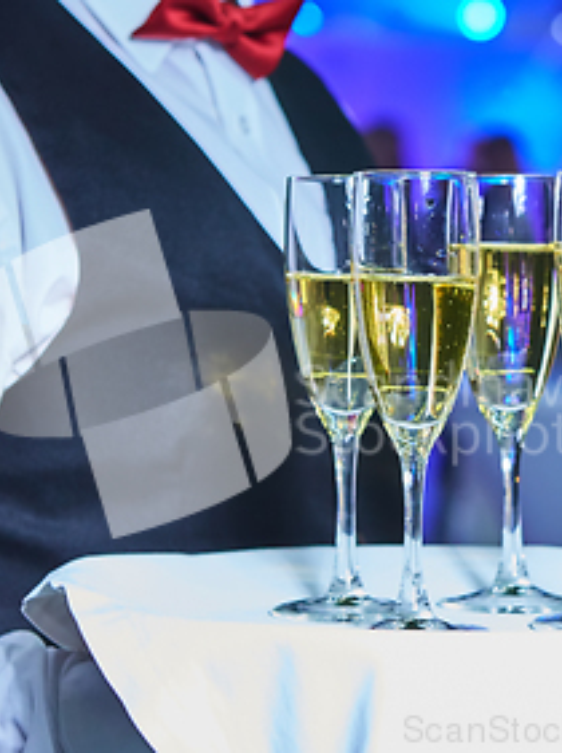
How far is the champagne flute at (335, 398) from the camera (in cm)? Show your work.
Opposite edges: (346, 173), (332, 623)
Physical size ~ 22.6 cm
Size in pixels = sqrt((346 - 332)**2 + (623 - 173)**2) = 450 px
Focal length ~ 2830 px
Depth = focal length * physical size / size in pixels = 2830 * 22.6 / 450 = 142.1 cm
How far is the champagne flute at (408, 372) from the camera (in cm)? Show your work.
Opposite edges: (416, 170), (414, 629)
Physical size ~ 22.3 cm
Size in pixels = sqrt((416 - 414)**2 + (629 - 170)**2) = 459 px
Depth = focal length * physical size / size in pixels = 2830 * 22.3 / 459 = 137.5 cm
